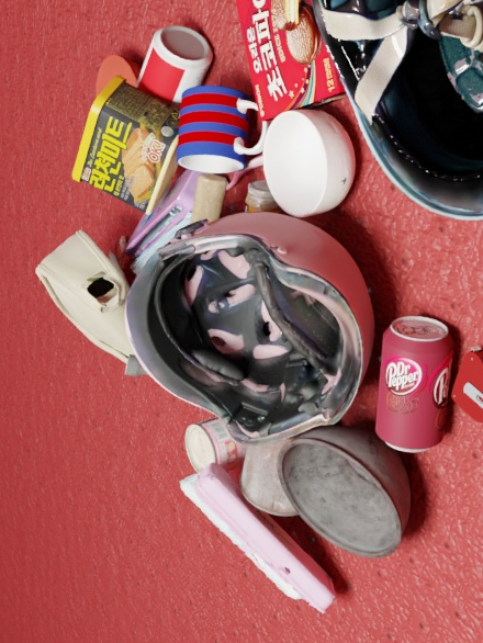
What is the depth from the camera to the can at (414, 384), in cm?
91.9
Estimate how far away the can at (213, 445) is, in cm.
120.6
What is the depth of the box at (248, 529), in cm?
114.7
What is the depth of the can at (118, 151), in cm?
115.4
